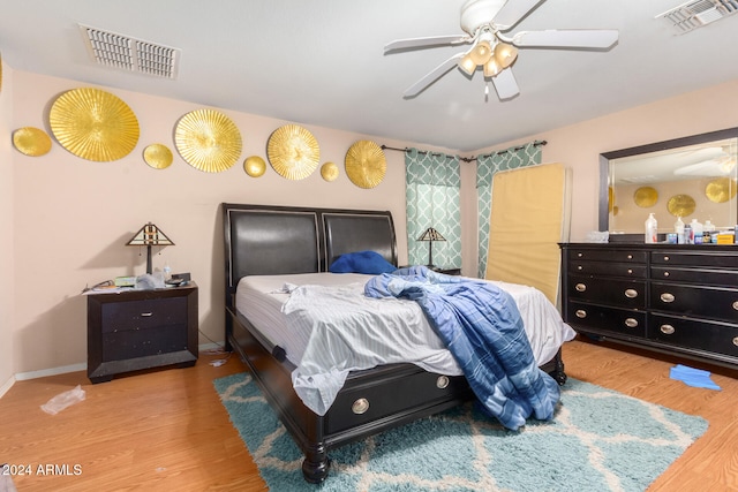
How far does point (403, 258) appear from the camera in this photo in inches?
186

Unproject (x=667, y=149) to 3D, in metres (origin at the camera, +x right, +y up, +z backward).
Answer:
(2.90, 0.94, -3.35)

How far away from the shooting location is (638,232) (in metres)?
3.53

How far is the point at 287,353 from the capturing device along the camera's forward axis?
1.84 meters

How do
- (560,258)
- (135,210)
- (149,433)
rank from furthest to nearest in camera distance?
(560,258) → (135,210) → (149,433)

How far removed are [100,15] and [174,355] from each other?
8.08 feet

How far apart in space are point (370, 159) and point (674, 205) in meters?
3.22

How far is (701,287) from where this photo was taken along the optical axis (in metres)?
2.80

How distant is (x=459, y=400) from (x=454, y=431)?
0.56 feet

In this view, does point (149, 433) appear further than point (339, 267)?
No

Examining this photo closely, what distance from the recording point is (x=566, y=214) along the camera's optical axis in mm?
4145

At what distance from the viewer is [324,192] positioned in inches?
164

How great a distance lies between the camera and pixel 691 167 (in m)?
3.21

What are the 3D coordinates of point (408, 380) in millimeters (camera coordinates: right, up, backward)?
(212, -719, -1834)

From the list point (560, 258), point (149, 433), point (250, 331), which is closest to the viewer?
point (149, 433)

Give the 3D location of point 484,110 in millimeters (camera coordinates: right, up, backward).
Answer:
(1218, 1430, -3613)

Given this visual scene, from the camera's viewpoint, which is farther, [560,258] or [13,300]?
[560,258]

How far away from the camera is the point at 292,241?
12.2 ft

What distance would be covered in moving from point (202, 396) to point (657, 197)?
14.6 ft

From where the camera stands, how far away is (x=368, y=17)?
2086 millimetres

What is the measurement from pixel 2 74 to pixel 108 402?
8.43 ft

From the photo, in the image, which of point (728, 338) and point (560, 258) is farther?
point (560, 258)

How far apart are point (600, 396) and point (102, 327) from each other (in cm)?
369
